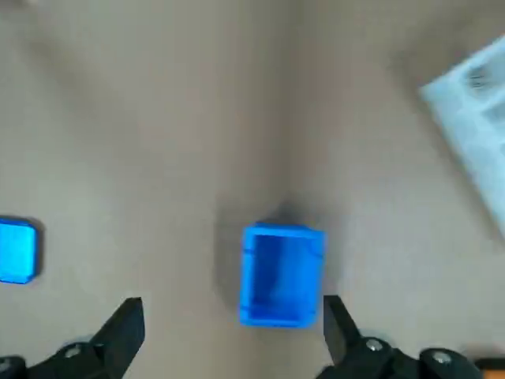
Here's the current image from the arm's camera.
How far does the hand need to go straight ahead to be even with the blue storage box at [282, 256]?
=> Along the tool axis, the blue storage box at [282, 256] sits beyond the tool tip by 36.3 cm.
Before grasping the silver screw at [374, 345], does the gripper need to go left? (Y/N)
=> N
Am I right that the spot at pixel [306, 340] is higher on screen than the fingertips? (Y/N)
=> N.
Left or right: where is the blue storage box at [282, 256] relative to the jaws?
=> Aligning the TCP with the blue storage box at [282, 256] requires a shift to the right.
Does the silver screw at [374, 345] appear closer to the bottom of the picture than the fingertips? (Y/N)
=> Y.
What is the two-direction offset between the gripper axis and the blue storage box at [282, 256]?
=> To line the gripper up with the blue storage box at [282, 256] in its own frame, it should move 5.8 cm right and 10.0 cm down.
